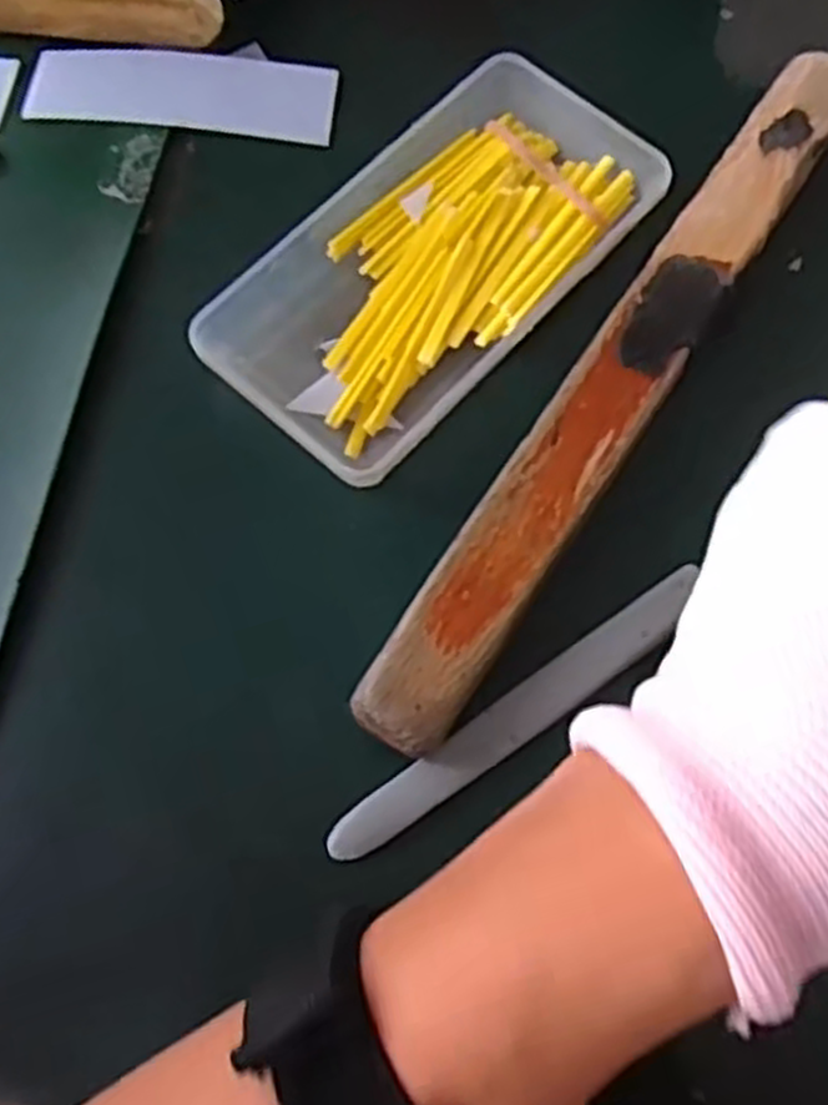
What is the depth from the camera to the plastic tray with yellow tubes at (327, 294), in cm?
32.4
